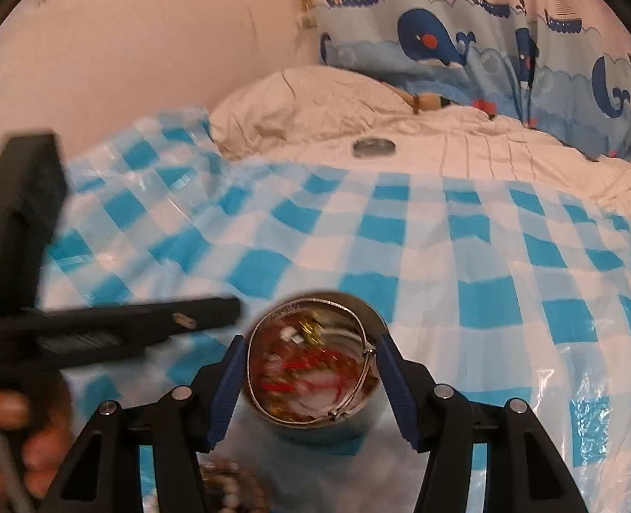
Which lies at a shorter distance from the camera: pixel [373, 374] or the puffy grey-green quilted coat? Puffy grey-green quilted coat not visible.
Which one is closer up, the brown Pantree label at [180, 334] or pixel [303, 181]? Brown Pantree label not found.
Give the pixel coordinates of a small round metal lid. [373, 147]
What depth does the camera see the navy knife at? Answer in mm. Not visible.
For this photo, is pixel [408, 495] or the blue-and-white checked plastic sheet at [441, 253] closer to the camera? pixel [408, 495]
